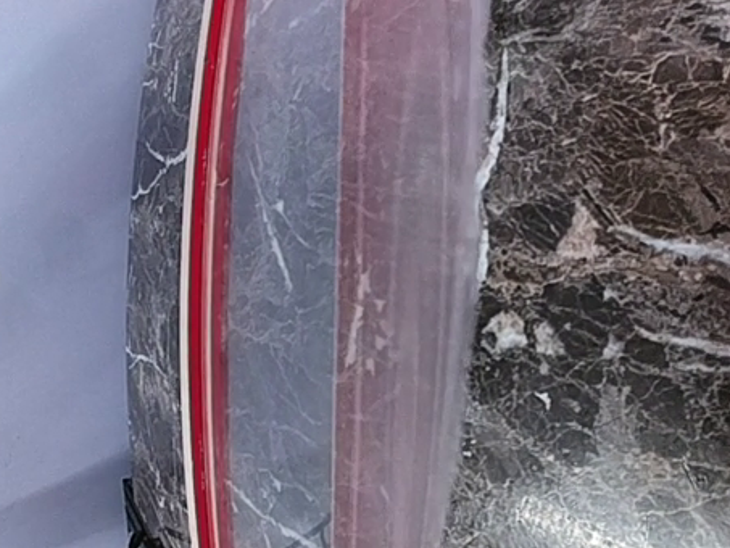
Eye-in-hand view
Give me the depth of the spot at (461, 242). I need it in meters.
0.166 m from the camera.
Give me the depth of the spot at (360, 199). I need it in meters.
0.207 m from the camera.
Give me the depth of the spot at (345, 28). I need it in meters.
0.218 m from the camera.
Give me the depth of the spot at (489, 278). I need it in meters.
0.157 m from the camera.
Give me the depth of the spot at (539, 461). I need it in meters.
0.140 m from the camera.
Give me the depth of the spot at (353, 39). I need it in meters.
0.213 m from the camera.
